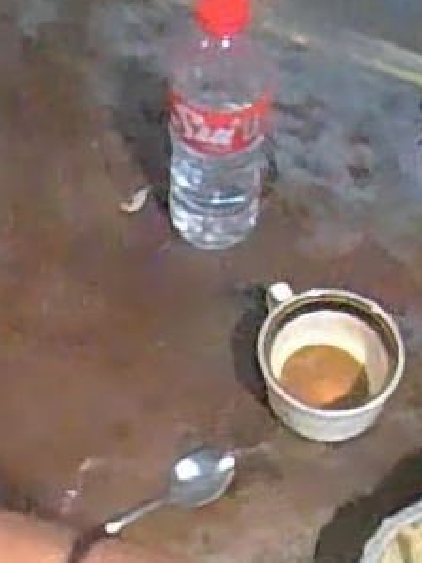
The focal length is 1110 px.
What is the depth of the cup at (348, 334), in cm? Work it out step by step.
Endpoints: (330, 288), (330, 443)
Actual size ≈ 10.3 cm
Size in pixels = 443 - 288 = 155 px
Distance from the camera = focal length * actual size / size in pixels = 1110 * 10.3 / 155 = 73.8 cm
